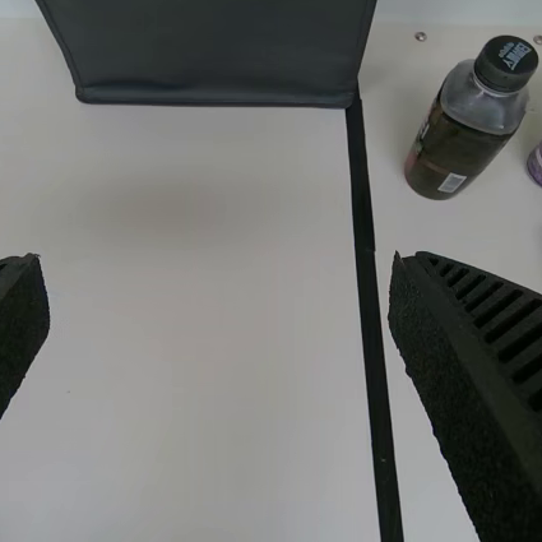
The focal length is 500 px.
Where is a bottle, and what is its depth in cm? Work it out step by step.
Position in the image: (478, 107)
Endpoints: (435, 99), (510, 136)
Span in pixels = √((510 − 435)² + (136 − 99)²) = 84 px
True span ≈ 6.5 cm
Distance from the camera = focal length × true span ÷ span in pixels = 500 × 6.5 ÷ 84 = 38.7 cm
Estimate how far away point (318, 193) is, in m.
0.498
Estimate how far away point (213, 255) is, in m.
0.469
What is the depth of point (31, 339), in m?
0.104
